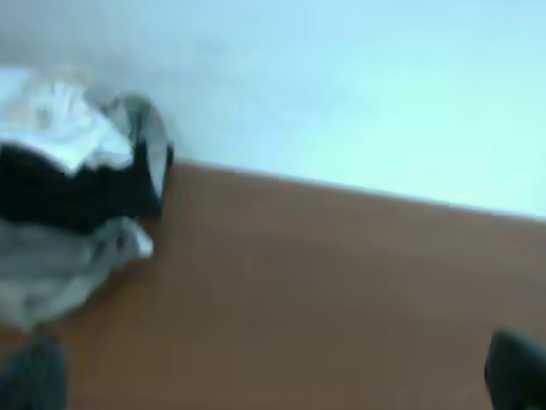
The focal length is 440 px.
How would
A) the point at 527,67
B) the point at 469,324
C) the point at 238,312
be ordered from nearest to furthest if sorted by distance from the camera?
the point at 238,312 → the point at 469,324 → the point at 527,67

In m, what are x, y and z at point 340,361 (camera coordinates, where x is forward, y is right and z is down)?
(0.384, 0.060, 0.138)

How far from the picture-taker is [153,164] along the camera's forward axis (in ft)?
1.706

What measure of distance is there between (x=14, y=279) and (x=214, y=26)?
36.9cm

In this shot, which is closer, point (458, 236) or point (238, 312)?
point (238, 312)

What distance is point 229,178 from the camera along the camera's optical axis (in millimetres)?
615

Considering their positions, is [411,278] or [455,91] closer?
[411,278]

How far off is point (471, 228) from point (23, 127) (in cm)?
57.9

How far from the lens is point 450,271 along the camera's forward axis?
526mm

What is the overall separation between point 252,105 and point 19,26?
0.306m

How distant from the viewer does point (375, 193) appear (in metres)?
0.659

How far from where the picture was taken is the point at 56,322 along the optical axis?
1.198ft

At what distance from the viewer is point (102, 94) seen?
586 millimetres

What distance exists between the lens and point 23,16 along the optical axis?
53.5 cm

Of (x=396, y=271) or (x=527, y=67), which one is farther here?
(x=527, y=67)

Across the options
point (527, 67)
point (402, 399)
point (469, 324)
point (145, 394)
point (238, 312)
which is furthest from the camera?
point (527, 67)

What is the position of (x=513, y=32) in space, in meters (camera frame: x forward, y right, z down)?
(0.541, 0.306, -0.219)

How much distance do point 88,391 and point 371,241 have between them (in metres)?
0.357

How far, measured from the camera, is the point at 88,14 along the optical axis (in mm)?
533

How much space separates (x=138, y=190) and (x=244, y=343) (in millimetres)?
181

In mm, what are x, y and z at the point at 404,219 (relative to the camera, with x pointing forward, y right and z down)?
(612, 187, 20)

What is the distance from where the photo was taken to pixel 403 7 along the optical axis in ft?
1.728

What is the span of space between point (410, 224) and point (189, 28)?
15.32 inches
